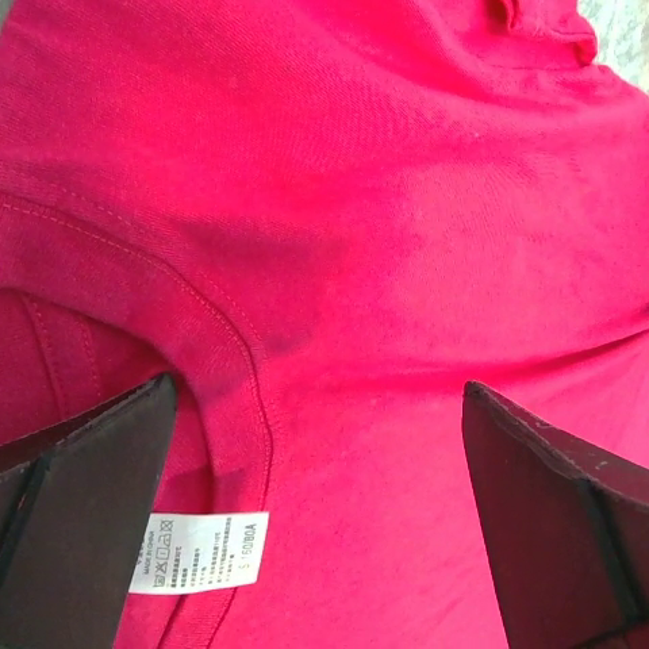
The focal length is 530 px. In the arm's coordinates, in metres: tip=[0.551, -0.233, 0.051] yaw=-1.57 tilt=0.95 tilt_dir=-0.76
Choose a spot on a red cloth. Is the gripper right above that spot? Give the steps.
Red cloth: pixel (335, 210)
Going straight down, the gripper lands at: (261, 368)
Gap right in the picture ≈ 0.031 m
Gap up in the picture ≈ 0.049 m
Picture right, in the arm's axes = (cos(yaw), sin(yaw)) = (cos(-1.57), sin(-1.57)) = (0.001, -1.000)
Picture up, in the arm's axes = (-sin(yaw), cos(yaw)) = (1.000, 0.001)
Move = gap right * picture right + gap up * picture up = 0.031 * (0.001, -1.000) + 0.049 * (1.000, 0.001) = (0.049, -0.031) m
New position = tip + move = (0.551, -0.233) + (0.049, -0.031) = (0.600, -0.264) m
Distance to move = sqrt(0.049^2 + (-0.031)^2) = 0.058 m
Lined up (within 0.02 m)? 0.058 >= 0.02, so no
